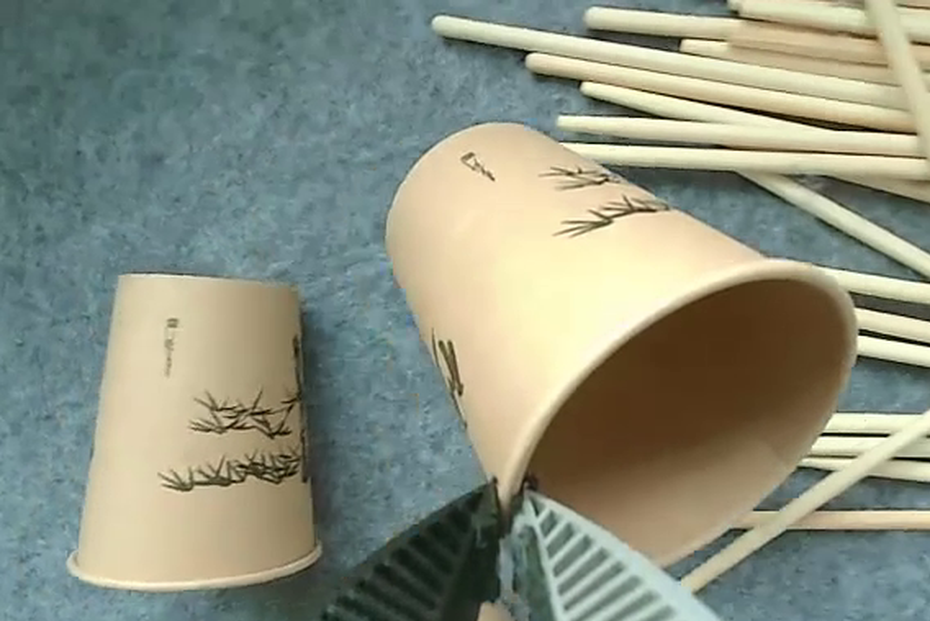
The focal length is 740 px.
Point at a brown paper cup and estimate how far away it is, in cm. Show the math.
Pixel: (198, 500)
Edges: (194, 277), (194, 587)
Size in the image = 587 - 277 = 310 px
Physical size: about 8.4 cm
Depth = focal length * physical size / size in the image = 740 * 8.4 / 310 = 20.1 cm
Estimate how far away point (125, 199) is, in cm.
27.1
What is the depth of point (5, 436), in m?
0.30
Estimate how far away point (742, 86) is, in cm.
20.8
